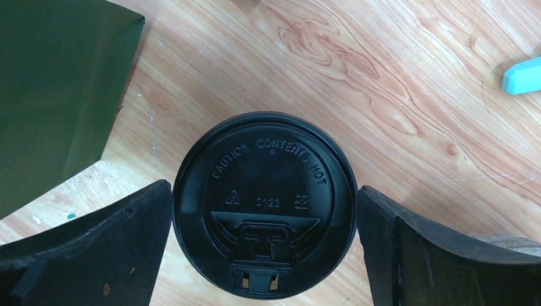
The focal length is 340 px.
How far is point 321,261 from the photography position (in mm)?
141

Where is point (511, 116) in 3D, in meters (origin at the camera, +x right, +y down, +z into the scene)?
(0.188, -0.029, 0.255)

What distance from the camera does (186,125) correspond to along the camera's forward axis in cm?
25.0

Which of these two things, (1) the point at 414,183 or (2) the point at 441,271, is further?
(1) the point at 414,183

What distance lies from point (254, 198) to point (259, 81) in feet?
0.42

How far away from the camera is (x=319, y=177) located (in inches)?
5.60

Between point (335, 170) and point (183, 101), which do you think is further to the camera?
point (183, 101)

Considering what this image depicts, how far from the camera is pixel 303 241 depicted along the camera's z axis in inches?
5.58

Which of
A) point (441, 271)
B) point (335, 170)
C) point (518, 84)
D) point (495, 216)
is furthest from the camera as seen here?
point (495, 216)

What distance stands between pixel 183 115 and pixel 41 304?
7.47 inches

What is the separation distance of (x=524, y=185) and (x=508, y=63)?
9.7 cm

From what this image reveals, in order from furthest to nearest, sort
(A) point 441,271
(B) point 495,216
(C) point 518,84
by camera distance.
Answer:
1. (B) point 495,216
2. (C) point 518,84
3. (A) point 441,271

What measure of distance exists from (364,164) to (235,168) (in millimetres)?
141

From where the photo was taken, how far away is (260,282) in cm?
14.0

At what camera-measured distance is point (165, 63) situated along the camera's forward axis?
0.808ft

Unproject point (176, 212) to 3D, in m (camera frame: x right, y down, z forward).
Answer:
(-0.040, 0.025, 0.144)

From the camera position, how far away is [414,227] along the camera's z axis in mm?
90

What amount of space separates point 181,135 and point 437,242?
0.666ft

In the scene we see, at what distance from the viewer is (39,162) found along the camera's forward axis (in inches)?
6.67

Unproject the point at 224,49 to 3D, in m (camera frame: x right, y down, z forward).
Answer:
(-0.033, -0.076, 0.247)

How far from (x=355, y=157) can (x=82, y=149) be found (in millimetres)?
188

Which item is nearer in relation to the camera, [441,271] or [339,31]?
[441,271]

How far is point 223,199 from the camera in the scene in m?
0.14
